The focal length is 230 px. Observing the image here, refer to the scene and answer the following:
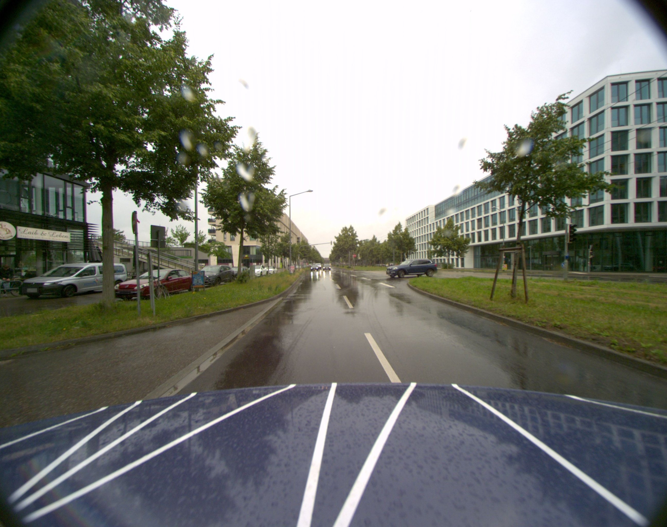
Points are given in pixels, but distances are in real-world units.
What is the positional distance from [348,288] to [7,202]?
1733 inches

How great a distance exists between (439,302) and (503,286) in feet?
27.2

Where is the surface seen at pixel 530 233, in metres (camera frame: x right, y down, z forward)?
(38.93, -6.60, 46.63)

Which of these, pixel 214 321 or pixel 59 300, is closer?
pixel 214 321

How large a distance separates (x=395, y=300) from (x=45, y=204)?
24.2m

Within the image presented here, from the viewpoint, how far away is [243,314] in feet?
25.9

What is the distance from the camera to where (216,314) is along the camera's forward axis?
7428 millimetres

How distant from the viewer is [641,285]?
12.2 m

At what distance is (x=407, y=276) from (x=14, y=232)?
2688 centimetres

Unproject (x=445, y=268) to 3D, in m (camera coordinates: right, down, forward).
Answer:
(25.10, 0.41, 53.30)

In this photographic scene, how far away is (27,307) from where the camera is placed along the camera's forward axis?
10.3 metres

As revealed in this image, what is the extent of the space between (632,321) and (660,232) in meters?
52.7

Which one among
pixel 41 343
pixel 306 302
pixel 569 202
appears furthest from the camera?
pixel 306 302

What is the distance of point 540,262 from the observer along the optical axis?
46.6 meters

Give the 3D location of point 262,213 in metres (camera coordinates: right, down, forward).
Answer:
(-4.55, -3.28, 14.79)

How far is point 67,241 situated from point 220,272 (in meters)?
10.7

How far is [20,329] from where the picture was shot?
6284 mm

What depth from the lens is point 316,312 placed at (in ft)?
25.6

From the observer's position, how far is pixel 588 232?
36075 mm

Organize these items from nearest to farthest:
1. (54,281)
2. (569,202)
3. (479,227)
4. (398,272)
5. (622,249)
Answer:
(569,202) < (54,281) < (398,272) < (622,249) < (479,227)

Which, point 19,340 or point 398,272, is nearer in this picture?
point 19,340

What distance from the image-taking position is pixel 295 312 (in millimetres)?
8005

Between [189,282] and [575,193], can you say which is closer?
[575,193]
